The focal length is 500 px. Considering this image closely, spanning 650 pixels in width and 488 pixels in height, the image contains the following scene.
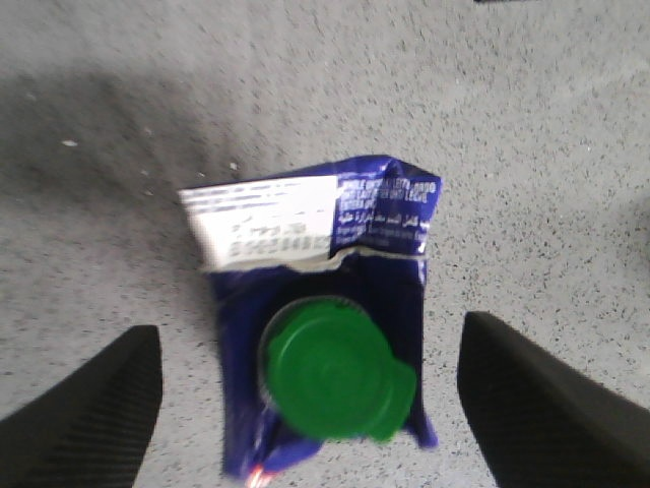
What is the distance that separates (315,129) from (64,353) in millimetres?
216

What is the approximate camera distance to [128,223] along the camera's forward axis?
1.075 ft

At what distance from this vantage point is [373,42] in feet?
1.23

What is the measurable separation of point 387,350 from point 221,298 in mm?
46

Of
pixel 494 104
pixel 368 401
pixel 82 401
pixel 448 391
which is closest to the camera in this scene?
pixel 82 401

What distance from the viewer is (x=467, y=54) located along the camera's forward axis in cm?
38.0

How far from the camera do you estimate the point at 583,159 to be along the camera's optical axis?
1.216 feet

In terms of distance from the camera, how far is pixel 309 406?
0.12m

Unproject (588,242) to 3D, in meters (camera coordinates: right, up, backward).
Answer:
(0.187, -0.015, -0.357)

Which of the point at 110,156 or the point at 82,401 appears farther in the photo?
the point at 110,156

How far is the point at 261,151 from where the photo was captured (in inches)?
13.63

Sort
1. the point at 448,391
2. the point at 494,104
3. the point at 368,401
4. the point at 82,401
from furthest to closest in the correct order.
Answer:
the point at 494,104
the point at 448,391
the point at 368,401
the point at 82,401

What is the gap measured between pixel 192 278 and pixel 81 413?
255 millimetres

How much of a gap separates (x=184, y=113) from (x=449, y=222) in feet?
0.66

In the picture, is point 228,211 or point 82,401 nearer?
point 82,401

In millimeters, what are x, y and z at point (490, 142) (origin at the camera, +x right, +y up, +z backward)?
(121, 57, -366)

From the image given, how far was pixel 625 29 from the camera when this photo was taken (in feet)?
1.31

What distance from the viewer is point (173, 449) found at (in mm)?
301

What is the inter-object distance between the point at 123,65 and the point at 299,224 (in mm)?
272

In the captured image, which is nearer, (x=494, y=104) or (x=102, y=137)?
(x=102, y=137)

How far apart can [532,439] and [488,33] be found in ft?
1.20

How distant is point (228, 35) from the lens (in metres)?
0.36

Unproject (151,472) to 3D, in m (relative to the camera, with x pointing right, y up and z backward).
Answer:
(-0.103, -0.148, -0.297)
